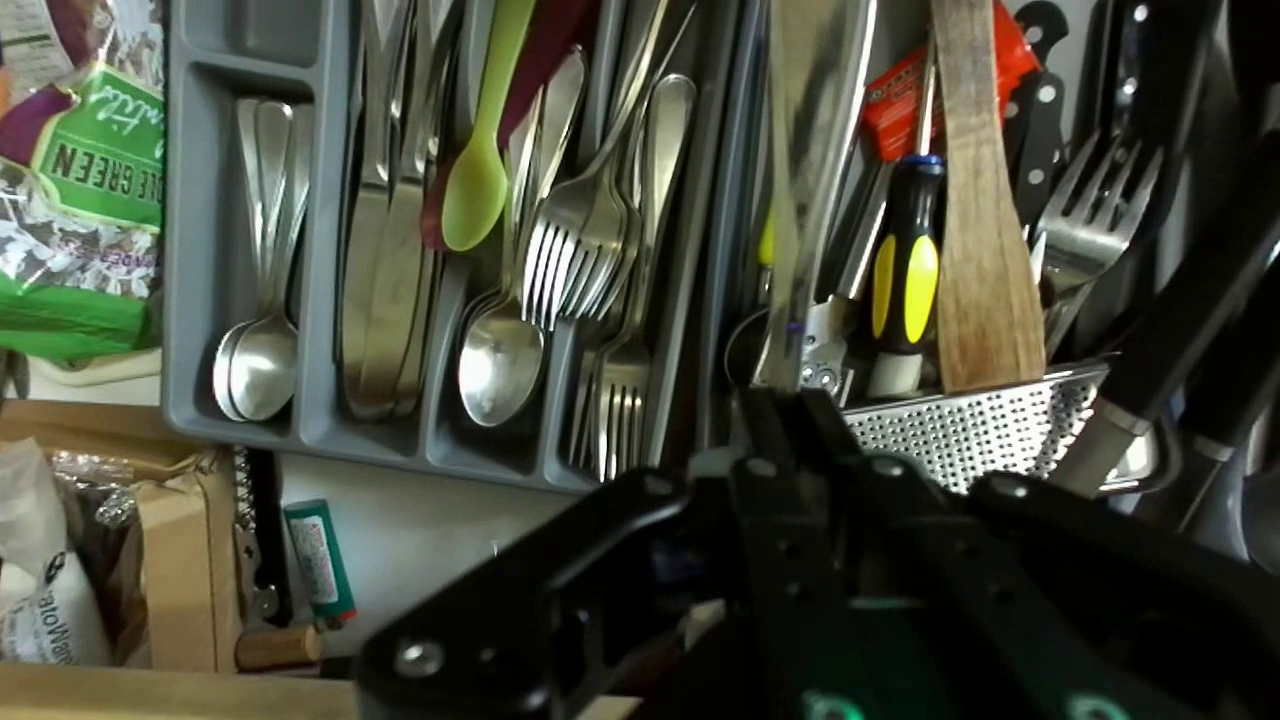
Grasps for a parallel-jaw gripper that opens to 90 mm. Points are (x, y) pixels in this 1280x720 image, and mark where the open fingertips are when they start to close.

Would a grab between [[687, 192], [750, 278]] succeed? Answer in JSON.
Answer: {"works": false, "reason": "slips"}

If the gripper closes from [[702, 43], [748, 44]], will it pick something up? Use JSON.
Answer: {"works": false, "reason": "misses"}

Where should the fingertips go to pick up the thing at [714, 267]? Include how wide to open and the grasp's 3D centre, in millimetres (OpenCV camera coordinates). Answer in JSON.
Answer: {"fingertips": [[689, 226], [749, 232]], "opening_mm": 29, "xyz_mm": [36, -65, 357]}

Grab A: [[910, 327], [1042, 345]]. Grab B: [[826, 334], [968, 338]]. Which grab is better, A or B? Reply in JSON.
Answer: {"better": "B", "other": "finger_hits_object"}

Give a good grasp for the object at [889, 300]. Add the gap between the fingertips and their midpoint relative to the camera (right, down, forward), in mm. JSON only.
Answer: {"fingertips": [[857, 285], [952, 298]], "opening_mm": 45, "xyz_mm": [125, -34, 352]}

